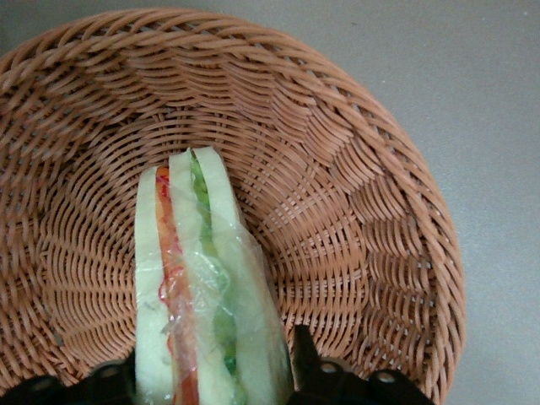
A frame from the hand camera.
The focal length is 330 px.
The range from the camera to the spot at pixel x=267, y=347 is 12.5 centimetres.
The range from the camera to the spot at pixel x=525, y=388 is 21.5 centimetres.
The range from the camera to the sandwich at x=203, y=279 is 12.9 centimetres.
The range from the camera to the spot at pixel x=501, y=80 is 18.2 centimetres.
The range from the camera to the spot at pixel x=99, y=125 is 19.3 centimetres.
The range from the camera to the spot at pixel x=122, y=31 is 14.5 centimetres.
